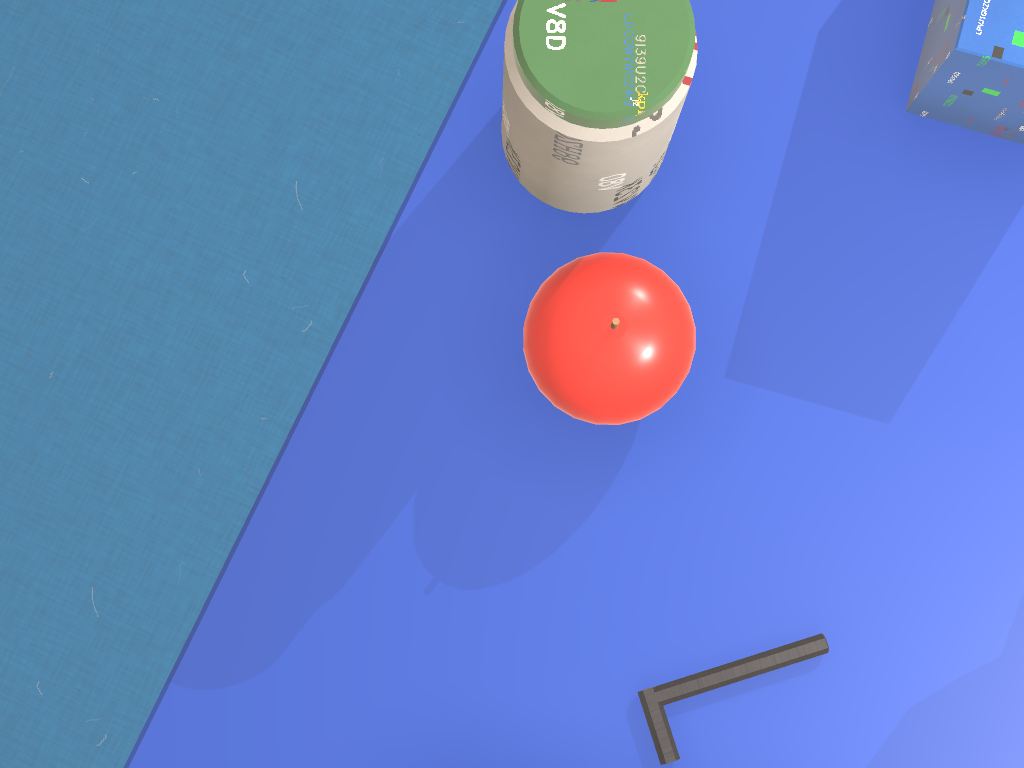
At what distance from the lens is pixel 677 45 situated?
649mm

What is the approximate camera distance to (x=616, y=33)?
2.129 ft

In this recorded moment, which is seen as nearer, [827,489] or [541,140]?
[541,140]

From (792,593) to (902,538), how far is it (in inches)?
1.85

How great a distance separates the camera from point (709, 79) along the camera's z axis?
0.787 meters

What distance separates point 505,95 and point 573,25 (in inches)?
2.34

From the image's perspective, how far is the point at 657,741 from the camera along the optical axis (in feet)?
2.451

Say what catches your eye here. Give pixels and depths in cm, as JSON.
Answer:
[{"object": "jar", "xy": [593, 96], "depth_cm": 64.6}]

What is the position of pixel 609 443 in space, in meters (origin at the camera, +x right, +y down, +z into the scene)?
(0.037, 0.023, 0.767)

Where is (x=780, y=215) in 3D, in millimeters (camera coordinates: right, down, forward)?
(104, -65, 780)

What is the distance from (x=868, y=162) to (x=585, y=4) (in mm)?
180

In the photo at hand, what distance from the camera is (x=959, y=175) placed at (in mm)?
783

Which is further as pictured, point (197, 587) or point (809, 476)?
point (197, 587)

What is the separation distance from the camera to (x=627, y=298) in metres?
0.717

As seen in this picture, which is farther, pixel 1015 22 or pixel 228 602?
pixel 228 602

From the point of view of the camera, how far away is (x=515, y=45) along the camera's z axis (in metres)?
0.650

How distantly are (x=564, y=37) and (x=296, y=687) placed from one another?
26.7cm

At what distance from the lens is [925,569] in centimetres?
76.3
